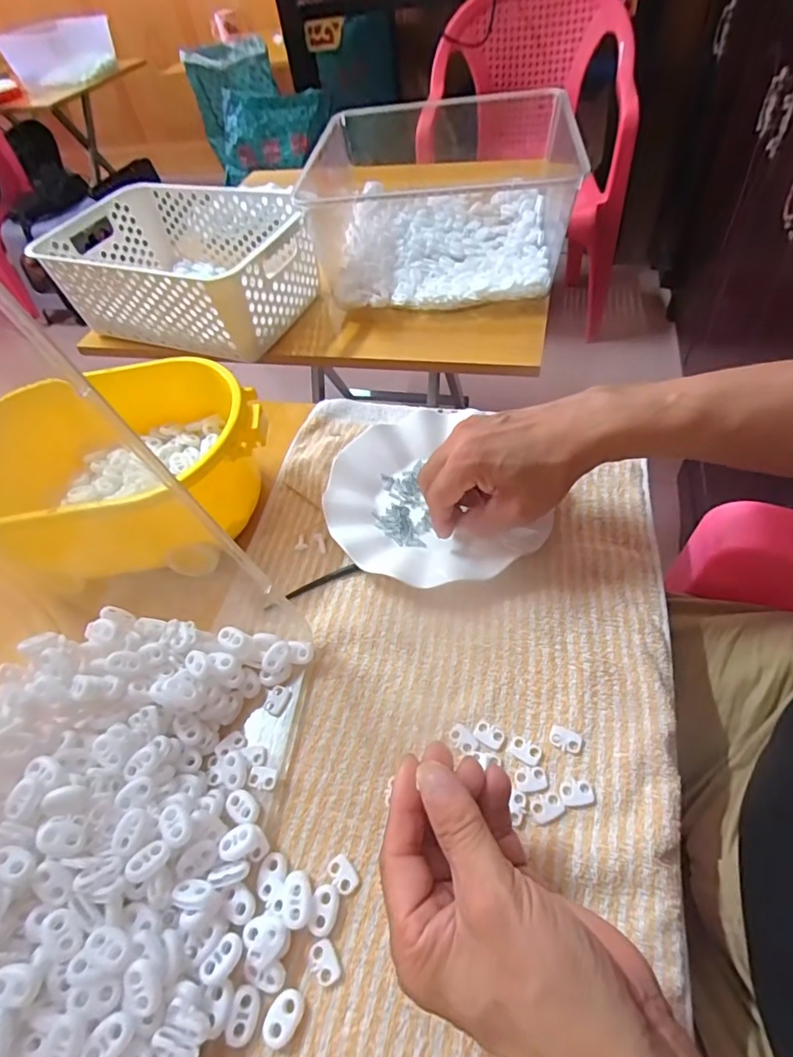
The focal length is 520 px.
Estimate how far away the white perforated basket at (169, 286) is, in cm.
65.6
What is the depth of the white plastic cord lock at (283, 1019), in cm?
25.6
